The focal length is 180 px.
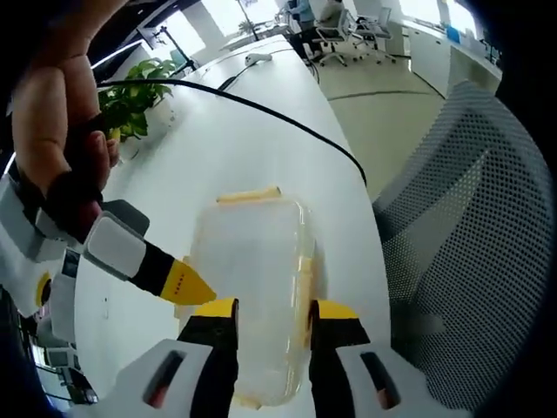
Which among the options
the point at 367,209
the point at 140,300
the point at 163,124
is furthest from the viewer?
the point at 163,124

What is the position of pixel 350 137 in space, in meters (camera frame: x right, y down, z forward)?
(0.596, -0.630, 1.298)

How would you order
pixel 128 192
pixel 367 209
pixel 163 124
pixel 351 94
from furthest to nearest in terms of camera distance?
pixel 351 94
pixel 163 124
pixel 128 192
pixel 367 209

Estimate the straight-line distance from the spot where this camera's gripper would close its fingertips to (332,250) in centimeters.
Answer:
9.1

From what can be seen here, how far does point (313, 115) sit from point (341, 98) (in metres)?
1.734

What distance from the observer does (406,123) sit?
3.877 feet

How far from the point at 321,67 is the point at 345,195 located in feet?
9.554

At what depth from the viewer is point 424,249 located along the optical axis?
138mm

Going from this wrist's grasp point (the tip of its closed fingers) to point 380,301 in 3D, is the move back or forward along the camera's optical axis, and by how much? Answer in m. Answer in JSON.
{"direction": "forward", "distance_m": 0.024}

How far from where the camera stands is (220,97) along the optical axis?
48.4cm

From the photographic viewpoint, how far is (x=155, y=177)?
0.400 metres

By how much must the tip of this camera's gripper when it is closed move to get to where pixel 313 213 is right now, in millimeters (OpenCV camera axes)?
(47, -53, 91)

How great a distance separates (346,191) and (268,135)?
17.6 centimetres

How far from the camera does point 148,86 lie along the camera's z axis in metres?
0.366

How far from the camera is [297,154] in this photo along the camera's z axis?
263 mm

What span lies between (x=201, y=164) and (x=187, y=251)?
17.8 cm

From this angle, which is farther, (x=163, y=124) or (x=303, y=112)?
(x=163, y=124)

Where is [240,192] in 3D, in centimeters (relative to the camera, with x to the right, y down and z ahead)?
(-5.2, -3.5, 26.6)

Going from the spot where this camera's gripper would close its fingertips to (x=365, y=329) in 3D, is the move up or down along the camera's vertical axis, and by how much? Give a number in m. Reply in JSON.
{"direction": "down", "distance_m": 0.062}

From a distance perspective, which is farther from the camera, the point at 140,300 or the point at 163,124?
the point at 163,124

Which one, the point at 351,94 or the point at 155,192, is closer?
the point at 155,192

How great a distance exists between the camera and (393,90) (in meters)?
1.405

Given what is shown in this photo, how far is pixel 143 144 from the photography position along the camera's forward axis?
23.84 inches

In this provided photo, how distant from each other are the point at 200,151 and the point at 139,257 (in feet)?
1.140

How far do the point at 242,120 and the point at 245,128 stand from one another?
0.132 ft

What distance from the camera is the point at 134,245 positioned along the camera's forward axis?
0.067 metres

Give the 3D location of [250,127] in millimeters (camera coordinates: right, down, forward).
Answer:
(-51, -176, 336)
